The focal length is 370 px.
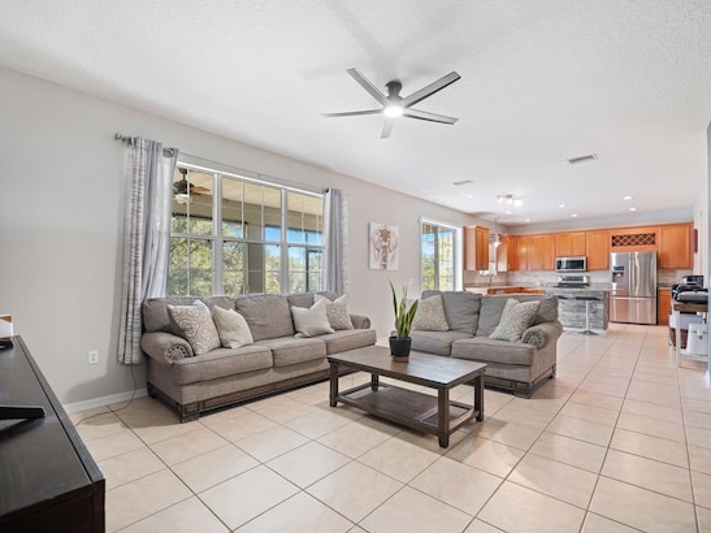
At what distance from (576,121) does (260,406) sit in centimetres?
392

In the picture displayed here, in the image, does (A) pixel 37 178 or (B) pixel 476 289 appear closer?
(A) pixel 37 178

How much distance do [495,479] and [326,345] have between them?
6.89 feet

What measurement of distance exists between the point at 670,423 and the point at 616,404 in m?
0.42

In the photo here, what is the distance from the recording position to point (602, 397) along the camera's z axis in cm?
322

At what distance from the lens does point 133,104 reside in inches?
132

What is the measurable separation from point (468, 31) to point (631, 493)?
2738 millimetres

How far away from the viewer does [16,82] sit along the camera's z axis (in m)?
2.88

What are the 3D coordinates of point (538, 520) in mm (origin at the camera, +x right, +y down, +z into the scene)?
(841, 1163, 1629)

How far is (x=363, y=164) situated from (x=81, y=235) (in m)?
3.17

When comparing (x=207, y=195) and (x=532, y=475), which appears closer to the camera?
(x=532, y=475)

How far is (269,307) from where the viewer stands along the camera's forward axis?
3976mm

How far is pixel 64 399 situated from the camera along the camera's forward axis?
9.93ft

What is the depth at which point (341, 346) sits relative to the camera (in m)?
3.87

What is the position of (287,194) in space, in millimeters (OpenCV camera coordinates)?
(-856, -922, 4743)

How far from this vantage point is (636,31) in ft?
7.21

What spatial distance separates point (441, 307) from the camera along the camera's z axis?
14.4 ft

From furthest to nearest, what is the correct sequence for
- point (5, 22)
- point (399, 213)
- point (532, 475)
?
point (399, 213), point (5, 22), point (532, 475)

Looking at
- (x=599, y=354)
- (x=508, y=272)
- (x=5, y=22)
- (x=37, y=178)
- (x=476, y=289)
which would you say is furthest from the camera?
(x=508, y=272)

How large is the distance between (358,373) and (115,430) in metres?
2.32

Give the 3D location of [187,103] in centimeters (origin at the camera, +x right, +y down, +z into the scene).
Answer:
(-147, -143, 330)

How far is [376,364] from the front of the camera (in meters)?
2.78

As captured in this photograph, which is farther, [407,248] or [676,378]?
[407,248]
